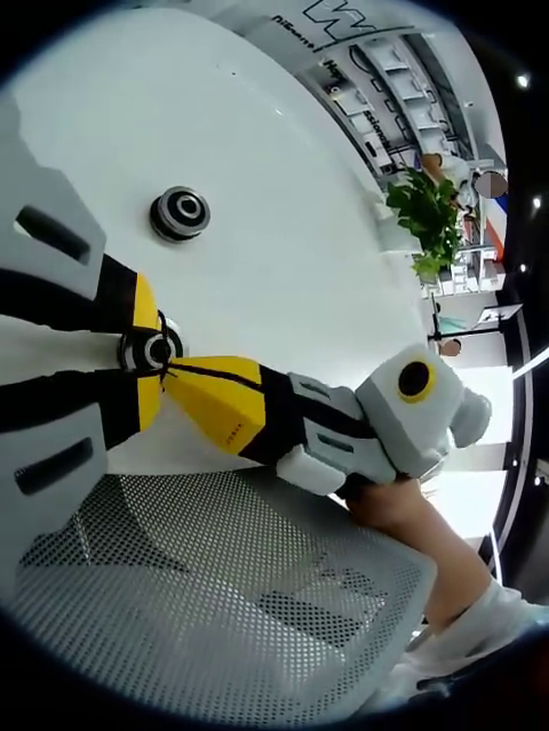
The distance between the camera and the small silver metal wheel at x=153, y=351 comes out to 0.12 meters.
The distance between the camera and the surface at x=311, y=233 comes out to 0.30 meters.
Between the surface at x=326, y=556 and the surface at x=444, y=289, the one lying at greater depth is the surface at x=444, y=289.
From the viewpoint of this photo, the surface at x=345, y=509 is 0.19 meters away.
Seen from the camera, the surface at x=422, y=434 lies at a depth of 0.11 meters.
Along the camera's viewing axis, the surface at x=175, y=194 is 0.13 meters out.
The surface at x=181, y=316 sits 0.15 meters from the camera.
